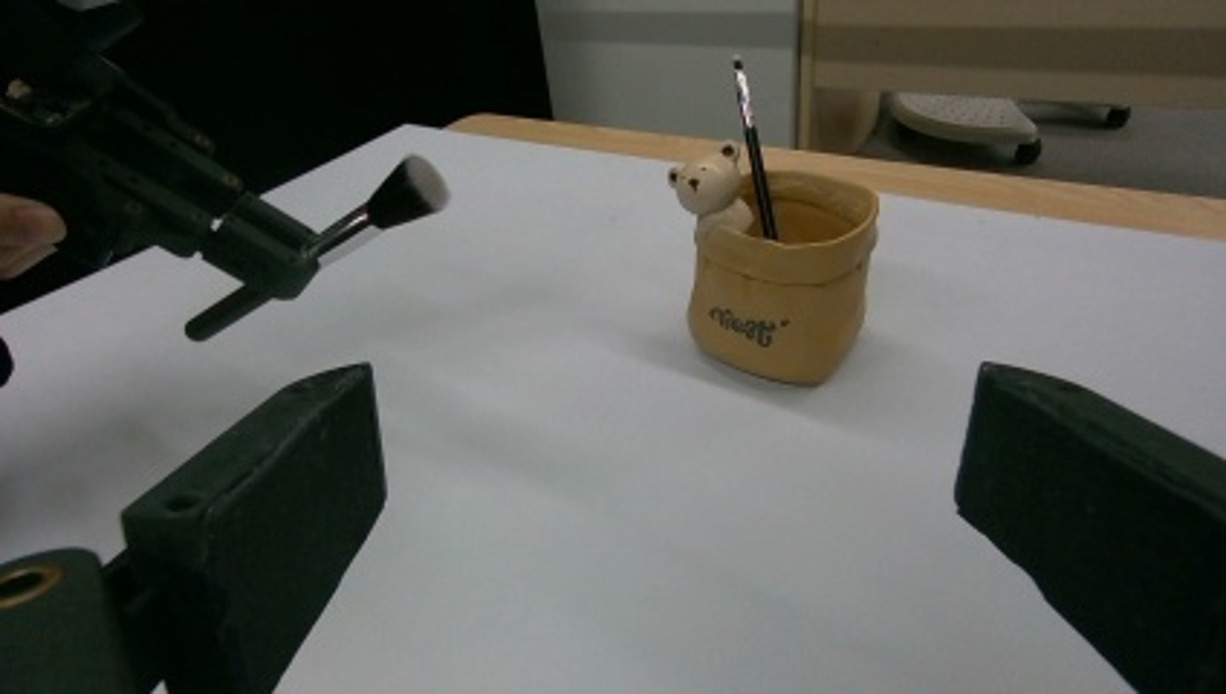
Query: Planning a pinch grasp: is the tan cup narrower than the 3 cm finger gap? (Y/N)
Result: N.
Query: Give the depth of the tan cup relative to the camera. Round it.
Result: 26 cm.
